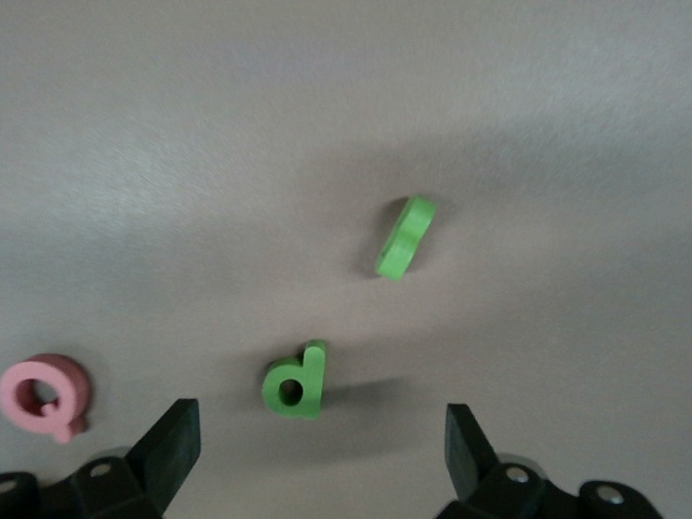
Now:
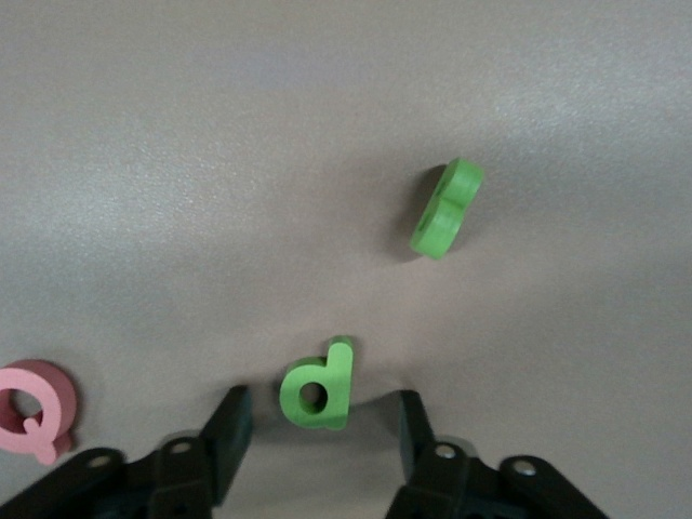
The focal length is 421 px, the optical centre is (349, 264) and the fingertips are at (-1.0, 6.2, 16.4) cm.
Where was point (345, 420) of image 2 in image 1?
[318, 411]
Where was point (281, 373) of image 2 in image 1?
[264, 370]
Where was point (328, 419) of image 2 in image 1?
[304, 410]
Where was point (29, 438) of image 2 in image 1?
[48, 420]
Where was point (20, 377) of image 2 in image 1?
[38, 369]
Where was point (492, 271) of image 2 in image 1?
[445, 288]
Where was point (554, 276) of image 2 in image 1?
[500, 293]
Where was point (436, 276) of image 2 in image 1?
[397, 291]
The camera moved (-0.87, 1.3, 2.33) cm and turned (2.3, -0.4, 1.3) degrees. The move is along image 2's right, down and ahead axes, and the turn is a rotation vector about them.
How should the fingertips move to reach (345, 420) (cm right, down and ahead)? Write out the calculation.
Same point in image 1: (318, 411)
Lens distortion: small
Without the rotation = (318, 411) rotated by (-2.3, 0.4, -1.3) degrees = (324, 431)
Parallax in x = 324 − 345 = -21 px
Pixels from centre = 324 − 349 = -25 px
Depth = (focal length × move right − pixels from centre × move ahead) / parallax = (421 × (-0.87) − (-25) × 2.33) / (-21) = (-366.27 − (-58.25)) / (-21) = -308.02 / (-21) = 14.7 cm
Right of the camera = (x − centre x) × depth / focal length = (345 − 349) × 14.7 / 421 = -0.1 cm
Down from the camera = (y − centre y) × depth / focal length = (420 − 264) × 14.7 / 421 = 5.4 cm
Offset = (right, down, depth) − fingertips = (-0.1, 5.4, 14.7) − (-1.0, 6.2, 16.4) = (0.9, -0.8, -1.7) cm
Between the fingers? yes
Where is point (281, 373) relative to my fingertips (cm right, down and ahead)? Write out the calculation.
Same point in image 1: (264, 370)
Lens distortion: small
Without the rotation = (264, 370) rotated by (-2.3, 0.4, -1.3) degrees = (269, 390)
Parallax in y = 390 − 373 = 17 px
Pixels from centre = 390 − 264 = 126 px
Depth = (focal length × move down − pixels from centre × move ahead) / parallax = (421 × 1.3 − 126 × 2.33) / 17 = (547.3 − 293.58) / 17 = 253.72 / 17 = 14.9 cm
Right of the camera = (x − centre x) × depth / focal length = (281 − 349) × 14.9 / 421 = -2.4 cm
Down from the camera = (y − centre y) × depth / focal length = (373 − 264) × 14.9 / 421 = 3.9 cm
Offset = (right, down, depth) − fingertips = (-2.4, 3.9, 14.9) − (-1.0, 6.2, 16.4) = (-1.4, -2.3, -1.5) cm
Between the fingers? no
